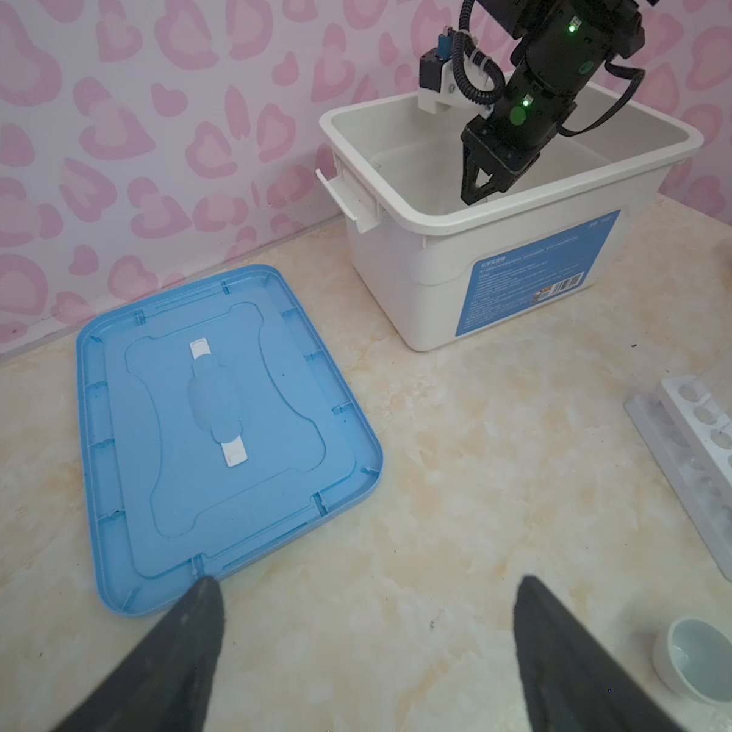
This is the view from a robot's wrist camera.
Considering only horizontal position, should the blue lid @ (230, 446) be moved right or left to be centred in the frame?
Answer:
right
Should the small white cup be moved right in order to line up with the stationary gripper?
Answer:
Nope
For reaching the small white cup, does the blue lid go up or down in the picture?
Answer:
down
